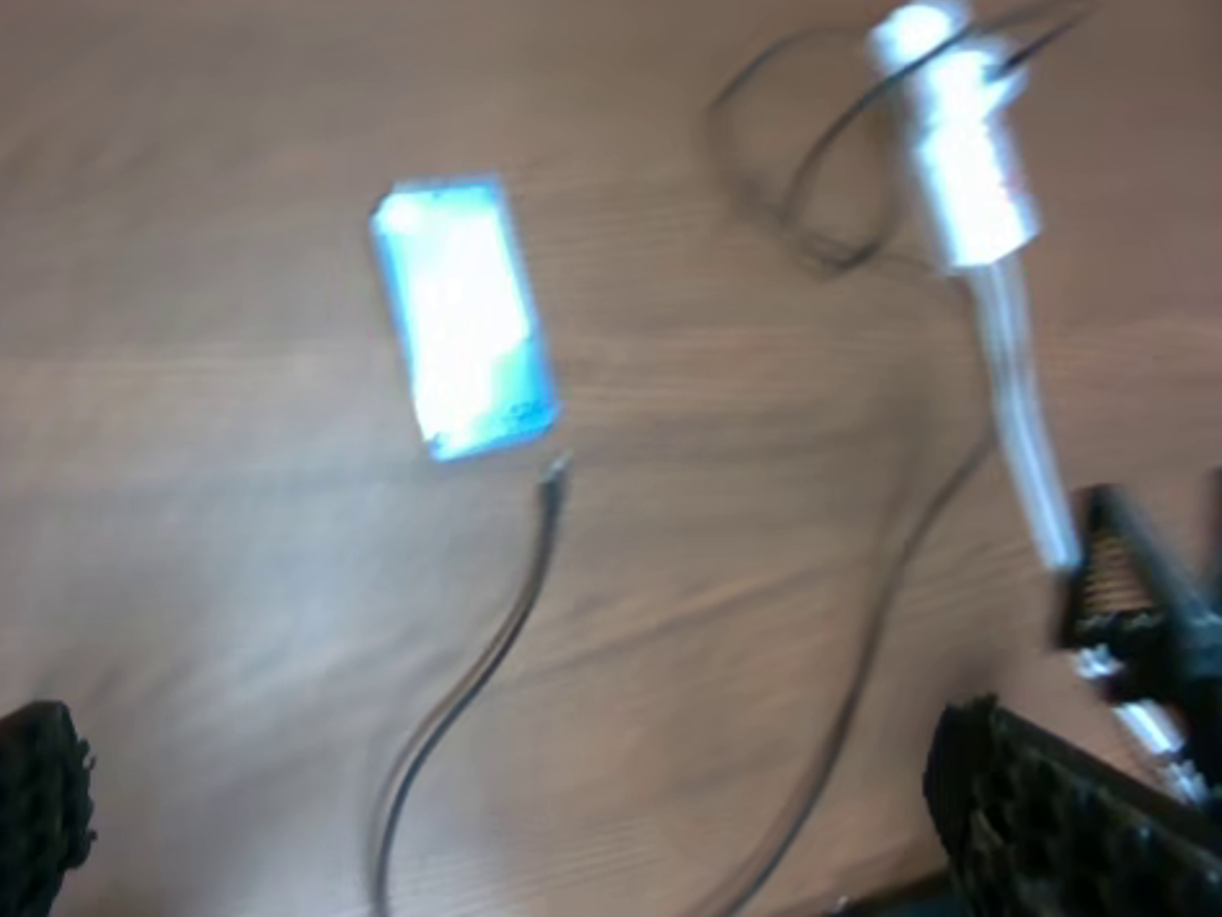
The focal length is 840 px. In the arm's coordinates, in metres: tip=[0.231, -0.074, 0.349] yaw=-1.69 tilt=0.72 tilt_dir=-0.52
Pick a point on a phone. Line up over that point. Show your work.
Phone: pixel (443, 220)
Going straight down, the gripper lands at: (260, 646)
Gap right in the image ≈ 0.089 m
Gap up in the image ≈ 0.246 m
Image right, in the arm's axes = (cos(yaw), sin(yaw)) = (cos(-1.69), sin(-1.69)) = (-0.119, -0.993)
Image up, in the arm's axes = (-sin(yaw), cos(yaw)) = (0.993, -0.119)
Move = gap right × image right + gap up × image up = 0.089 × (-0.119, -0.993) + 0.246 × (0.993, -0.119) = (0.234, -0.118) m
Goal = tip + move = (0.231, -0.074) + (0.234, -0.118) = (0.465, -0.192) m
Length of the move = √(0.234² + (-0.118)²) = 0.262 m
Lined up to begin with (within 0.02 m)? 0.262 ≥ 0.02, so no
